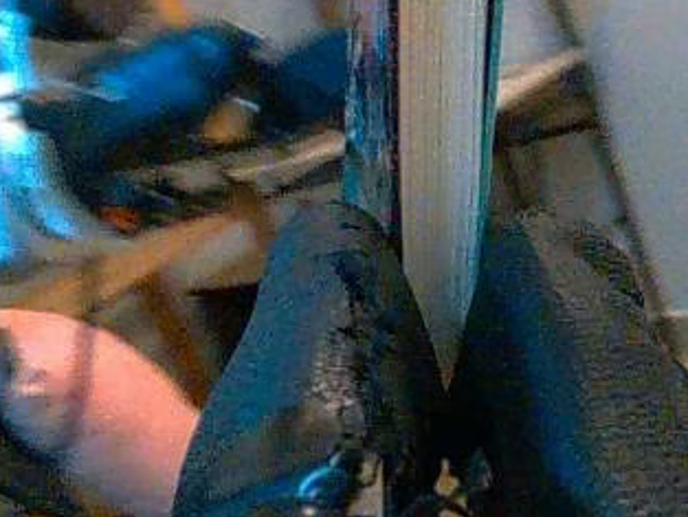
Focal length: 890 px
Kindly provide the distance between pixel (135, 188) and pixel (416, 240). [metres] It's about 0.234 metres.
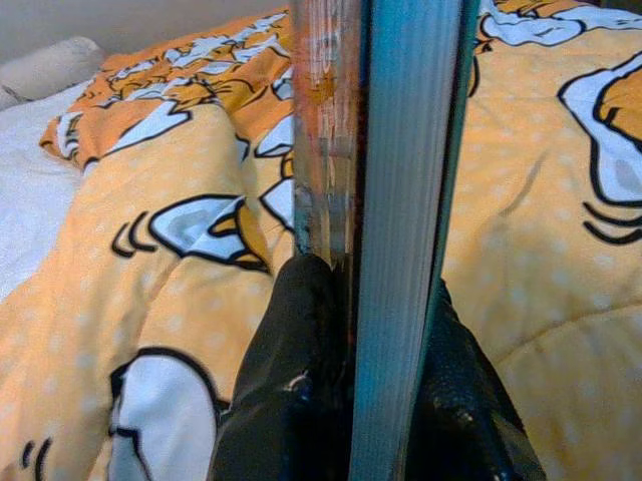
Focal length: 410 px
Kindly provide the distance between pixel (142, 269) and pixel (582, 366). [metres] It's about 0.289 metres.
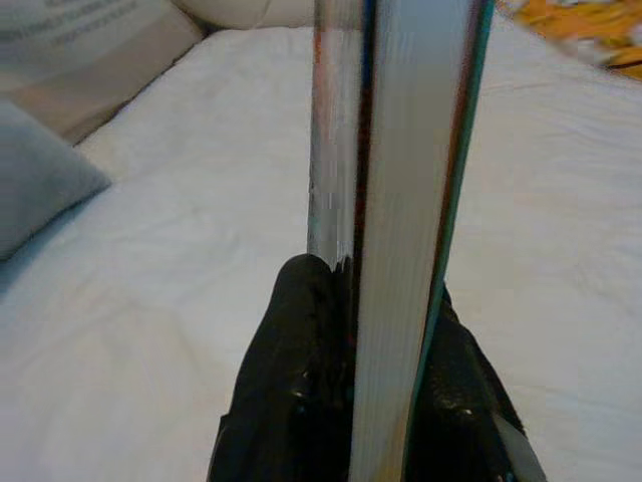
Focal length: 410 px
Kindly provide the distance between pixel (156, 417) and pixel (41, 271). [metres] It's about 0.206 metres.
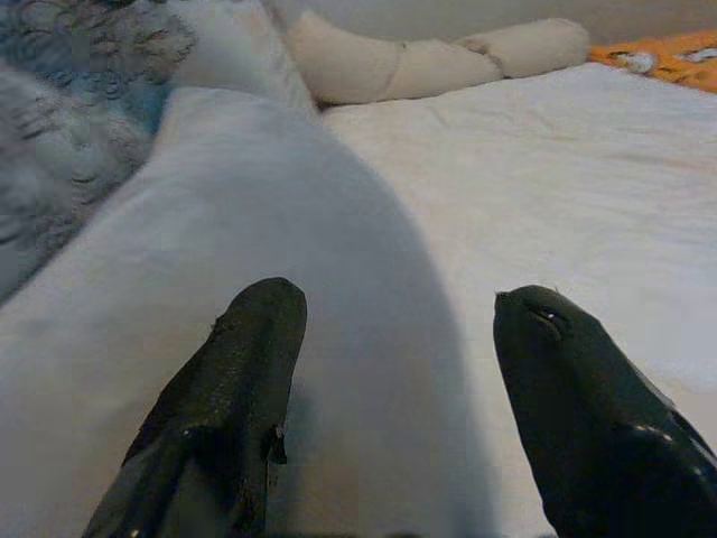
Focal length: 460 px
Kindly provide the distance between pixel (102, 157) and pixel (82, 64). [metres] It's about 0.076 metres.
